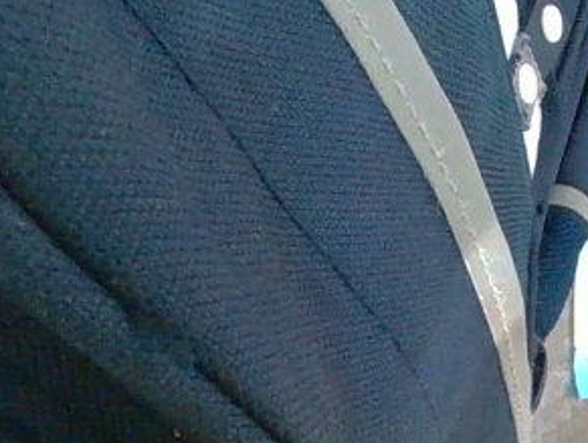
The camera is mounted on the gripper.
Give me the depth of point <393, 98>. Reply in plain English.

It's 10.8 centimeters away.

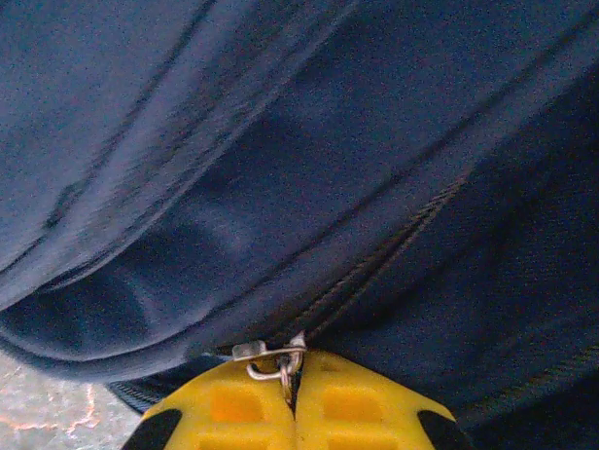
Give me the depth of point <408, 113>. Reply in plain English.

It's 7.2 centimeters away.

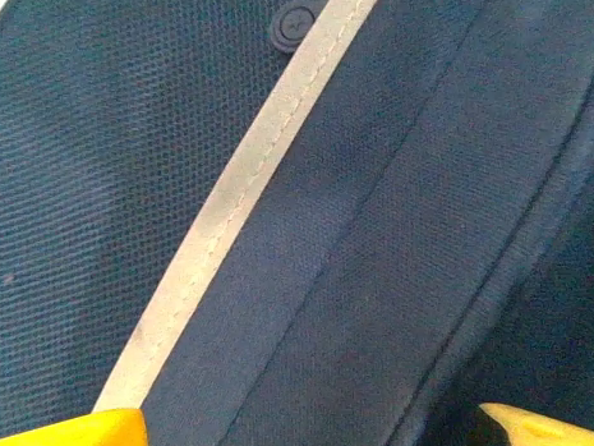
Give me the depth of point <294, 175>. Reply in plain English.

It's 11.3 centimeters away.

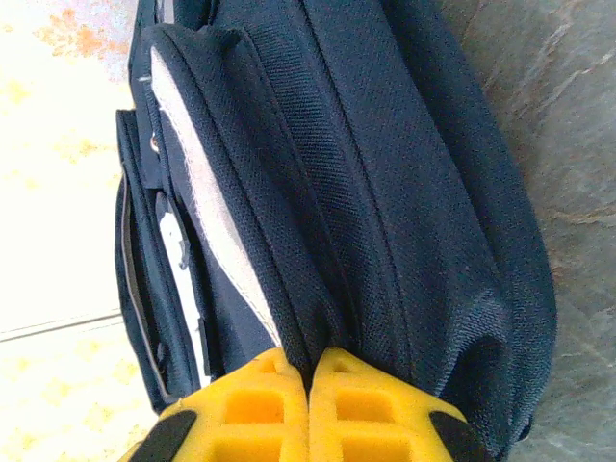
Give me the depth of point <397, 383>. Reply in plain English.

It's 7.3 centimeters away.

